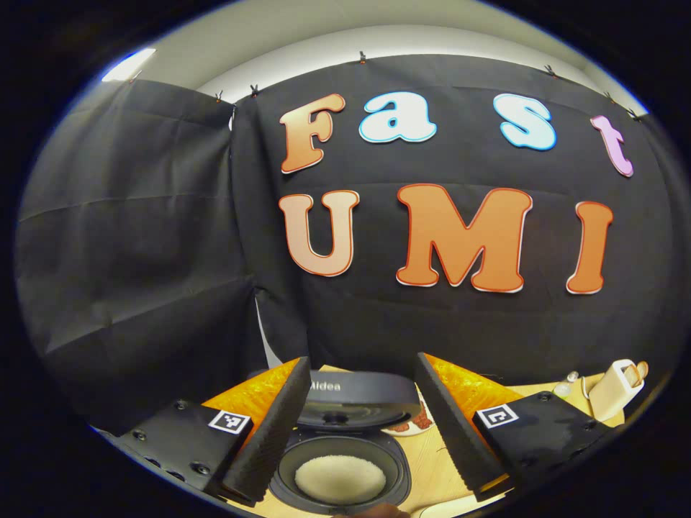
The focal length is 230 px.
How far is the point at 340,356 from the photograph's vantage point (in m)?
0.819

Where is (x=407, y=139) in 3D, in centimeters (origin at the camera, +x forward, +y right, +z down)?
(55.2, 16.9, -38.2)

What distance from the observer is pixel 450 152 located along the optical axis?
50.1 cm

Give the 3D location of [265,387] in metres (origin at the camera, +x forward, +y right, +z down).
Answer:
(0.099, -0.043, 0.077)

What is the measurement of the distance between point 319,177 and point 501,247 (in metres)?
0.587

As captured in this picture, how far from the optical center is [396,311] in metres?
0.645

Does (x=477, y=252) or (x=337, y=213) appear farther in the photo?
(x=337, y=213)

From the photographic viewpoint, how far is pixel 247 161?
0.820 meters

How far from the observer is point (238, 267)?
928mm

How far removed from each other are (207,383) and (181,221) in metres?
0.746

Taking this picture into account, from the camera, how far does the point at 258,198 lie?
2.791 ft

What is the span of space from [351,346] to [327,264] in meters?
0.343

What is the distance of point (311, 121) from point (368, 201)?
0.432m

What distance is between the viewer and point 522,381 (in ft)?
1.526

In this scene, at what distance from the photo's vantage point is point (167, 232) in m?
0.591

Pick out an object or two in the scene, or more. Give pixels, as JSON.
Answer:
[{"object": "cooker", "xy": [340, 460]}]

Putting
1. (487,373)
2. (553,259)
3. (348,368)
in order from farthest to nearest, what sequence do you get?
(348,368) > (487,373) > (553,259)

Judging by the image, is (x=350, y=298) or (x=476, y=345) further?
(x=350, y=298)
